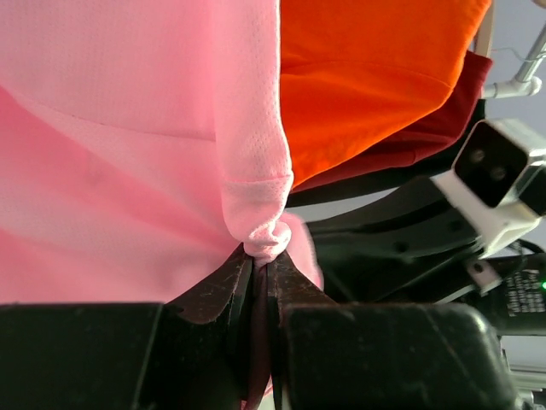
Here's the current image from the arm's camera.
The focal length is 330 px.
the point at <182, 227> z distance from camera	6.7 inches
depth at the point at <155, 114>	6.6 inches
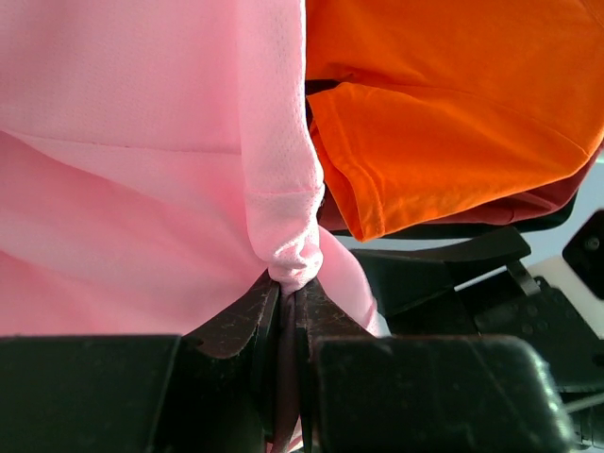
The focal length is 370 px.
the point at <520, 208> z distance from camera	14.4 inches
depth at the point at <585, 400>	6.8 inches
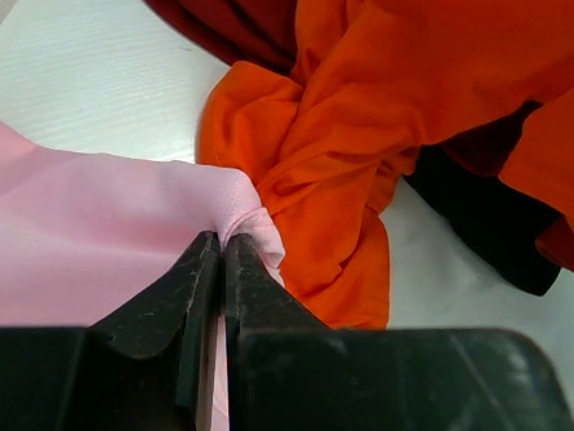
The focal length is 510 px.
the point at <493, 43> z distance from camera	12.1 inches
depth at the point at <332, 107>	13.2 inches
